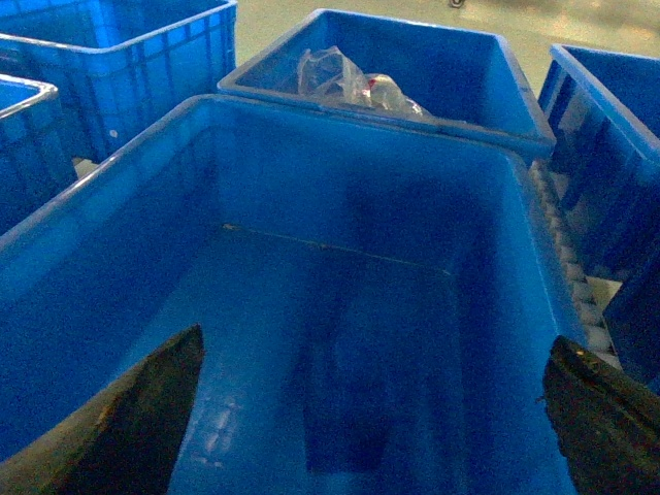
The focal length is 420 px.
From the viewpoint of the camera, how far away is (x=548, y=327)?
0.231 meters

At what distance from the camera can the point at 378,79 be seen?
74.1cm

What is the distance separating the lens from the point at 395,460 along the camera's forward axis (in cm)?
31.5

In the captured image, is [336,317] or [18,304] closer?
[18,304]

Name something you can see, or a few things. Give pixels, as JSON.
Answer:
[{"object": "clear plastic bag", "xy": [347, 81]}, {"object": "large blue bin", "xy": [134, 258]}]

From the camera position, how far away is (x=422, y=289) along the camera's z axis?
18.06 inches

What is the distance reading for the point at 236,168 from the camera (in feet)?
1.505

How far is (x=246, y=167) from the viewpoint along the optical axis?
456mm

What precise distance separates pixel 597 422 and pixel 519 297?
0.213 m

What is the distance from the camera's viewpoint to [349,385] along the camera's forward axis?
0.364m

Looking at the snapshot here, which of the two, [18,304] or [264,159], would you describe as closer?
[18,304]

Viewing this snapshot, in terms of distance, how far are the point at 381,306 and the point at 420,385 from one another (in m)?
0.096

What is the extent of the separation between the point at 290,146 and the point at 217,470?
0.302m

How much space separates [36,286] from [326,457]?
0.743ft

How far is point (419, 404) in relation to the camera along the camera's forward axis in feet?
1.155

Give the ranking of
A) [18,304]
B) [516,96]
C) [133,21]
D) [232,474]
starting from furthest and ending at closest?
[133,21] > [516,96] > [232,474] > [18,304]

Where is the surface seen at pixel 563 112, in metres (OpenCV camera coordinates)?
(0.357, -0.231, 0.661)

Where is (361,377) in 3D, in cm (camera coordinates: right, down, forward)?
(2.0, 10.7, 37.0)
